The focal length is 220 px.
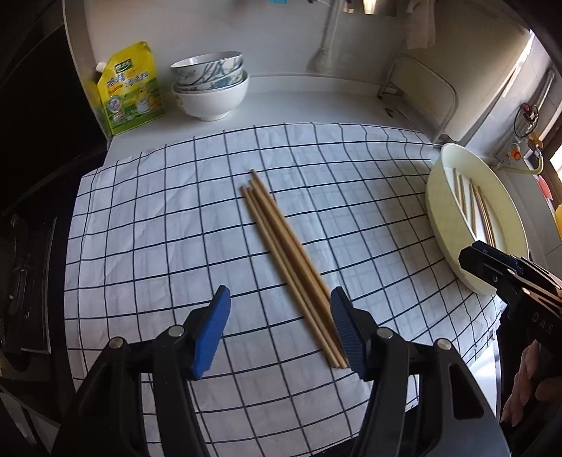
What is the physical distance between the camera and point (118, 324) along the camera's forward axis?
0.589ft

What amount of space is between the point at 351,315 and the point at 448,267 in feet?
0.929

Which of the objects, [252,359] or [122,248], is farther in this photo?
[122,248]

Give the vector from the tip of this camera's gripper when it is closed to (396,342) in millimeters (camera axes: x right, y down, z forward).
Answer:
(44, 5, -65)

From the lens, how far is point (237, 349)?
19.0cm

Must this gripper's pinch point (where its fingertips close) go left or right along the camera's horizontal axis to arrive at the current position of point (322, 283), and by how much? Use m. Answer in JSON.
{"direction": "right", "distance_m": 0.045}

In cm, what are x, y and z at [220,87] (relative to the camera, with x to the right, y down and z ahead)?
(-9.1, -22.6, 26.1)

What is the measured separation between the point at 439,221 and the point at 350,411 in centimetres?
27.3

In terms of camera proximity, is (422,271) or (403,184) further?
(403,184)

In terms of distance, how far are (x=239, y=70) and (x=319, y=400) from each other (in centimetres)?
45.3

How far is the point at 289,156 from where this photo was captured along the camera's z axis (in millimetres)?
307

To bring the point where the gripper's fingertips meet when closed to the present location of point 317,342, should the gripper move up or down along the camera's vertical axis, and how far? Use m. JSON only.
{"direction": "down", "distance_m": 0.074}

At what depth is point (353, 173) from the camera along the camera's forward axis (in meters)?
0.309

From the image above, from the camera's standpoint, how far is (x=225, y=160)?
0.289 m

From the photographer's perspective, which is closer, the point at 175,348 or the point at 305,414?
the point at 175,348

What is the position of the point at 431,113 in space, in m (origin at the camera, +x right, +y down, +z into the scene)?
(0.339, -0.275, 0.336)

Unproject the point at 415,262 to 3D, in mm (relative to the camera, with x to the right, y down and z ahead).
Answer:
(185, 36, 254)

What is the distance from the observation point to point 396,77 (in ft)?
1.256

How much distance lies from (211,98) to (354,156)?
0.249 metres

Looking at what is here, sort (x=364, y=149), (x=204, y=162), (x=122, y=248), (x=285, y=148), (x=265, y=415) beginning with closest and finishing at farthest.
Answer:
(x=265, y=415), (x=122, y=248), (x=204, y=162), (x=285, y=148), (x=364, y=149)

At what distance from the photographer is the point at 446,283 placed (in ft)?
0.799

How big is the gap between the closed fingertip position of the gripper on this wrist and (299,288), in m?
0.094

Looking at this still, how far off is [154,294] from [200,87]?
0.292 m

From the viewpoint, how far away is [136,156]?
0.902ft

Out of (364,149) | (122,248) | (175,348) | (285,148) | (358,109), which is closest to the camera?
(175,348)

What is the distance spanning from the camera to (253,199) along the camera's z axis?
26.2 centimetres

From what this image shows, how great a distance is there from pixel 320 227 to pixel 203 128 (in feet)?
0.881
